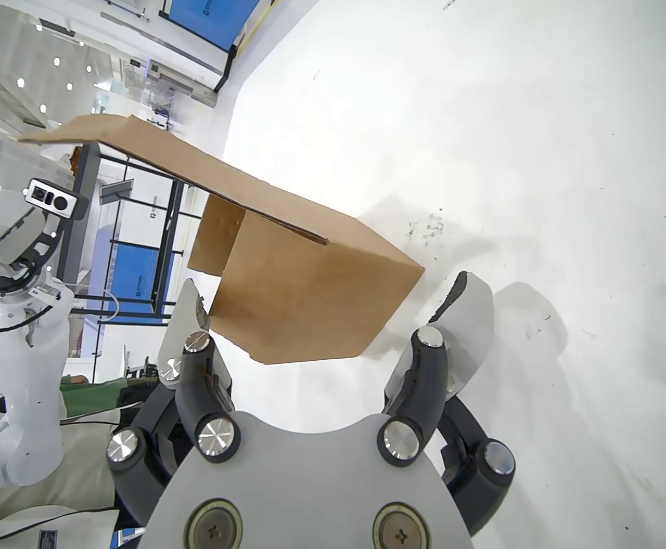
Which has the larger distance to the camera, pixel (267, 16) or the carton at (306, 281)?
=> pixel (267, 16)
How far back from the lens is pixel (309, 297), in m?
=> about 0.125m
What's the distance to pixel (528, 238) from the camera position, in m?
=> about 0.111m
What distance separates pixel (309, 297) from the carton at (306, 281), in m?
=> about 0.010m
